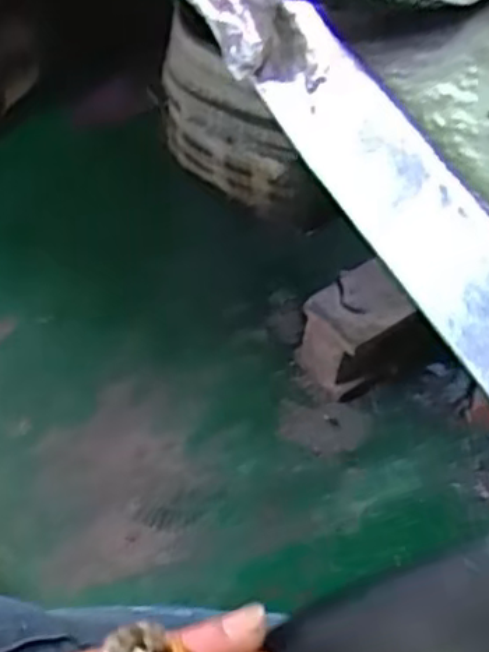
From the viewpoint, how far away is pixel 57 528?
1020 millimetres

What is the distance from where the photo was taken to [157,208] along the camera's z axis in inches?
52.10

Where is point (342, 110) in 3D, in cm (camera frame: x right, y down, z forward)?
(4.6, -10.0, 43.9)

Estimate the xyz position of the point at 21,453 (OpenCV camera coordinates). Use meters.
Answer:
(-0.263, 0.150, 1.032)

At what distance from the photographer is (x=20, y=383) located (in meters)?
1.11

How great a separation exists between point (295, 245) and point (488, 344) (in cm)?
78.3

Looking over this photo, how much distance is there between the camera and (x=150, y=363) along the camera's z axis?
109.5cm

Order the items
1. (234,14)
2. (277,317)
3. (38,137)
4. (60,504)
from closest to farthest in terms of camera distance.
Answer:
1. (234,14)
2. (60,504)
3. (277,317)
4. (38,137)

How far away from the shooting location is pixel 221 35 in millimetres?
494

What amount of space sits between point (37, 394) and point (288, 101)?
718mm

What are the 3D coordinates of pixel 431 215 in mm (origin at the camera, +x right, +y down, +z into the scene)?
(82, -48, 407)

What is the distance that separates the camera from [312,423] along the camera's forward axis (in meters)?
1.08

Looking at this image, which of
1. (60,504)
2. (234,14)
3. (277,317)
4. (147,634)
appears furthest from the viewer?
(277,317)

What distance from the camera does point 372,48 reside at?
0.46 m

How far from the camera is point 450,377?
1.10 m

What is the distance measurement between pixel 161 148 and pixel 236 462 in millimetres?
512

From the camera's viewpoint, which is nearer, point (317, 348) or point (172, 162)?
point (317, 348)

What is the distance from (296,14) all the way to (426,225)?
5.70 inches

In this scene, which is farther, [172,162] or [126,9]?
[172,162]

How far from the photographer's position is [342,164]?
0.44 m

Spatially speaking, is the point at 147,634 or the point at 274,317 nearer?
the point at 147,634

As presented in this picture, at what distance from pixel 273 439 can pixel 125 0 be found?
1.872ft

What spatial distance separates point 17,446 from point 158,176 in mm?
480
